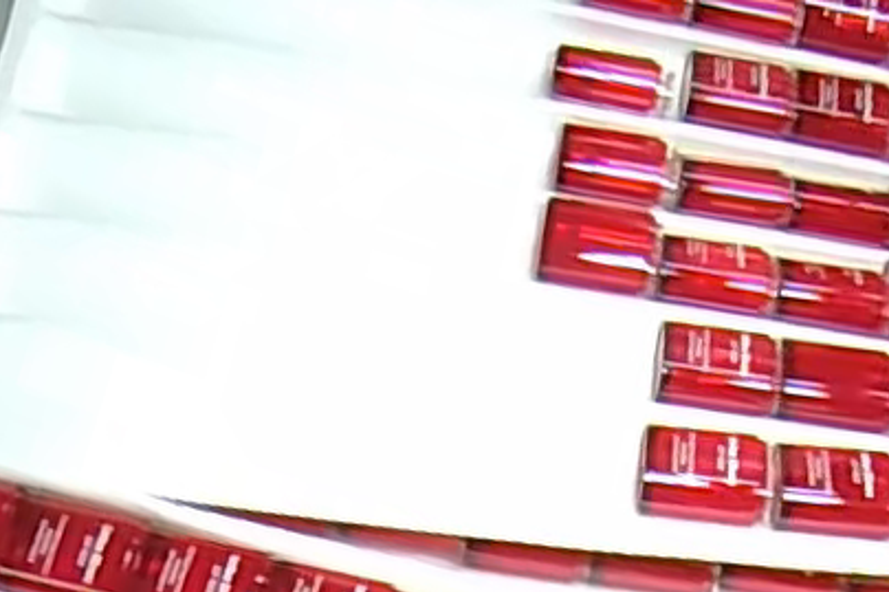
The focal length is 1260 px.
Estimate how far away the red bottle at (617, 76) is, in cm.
47.5
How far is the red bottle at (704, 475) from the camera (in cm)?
41.4
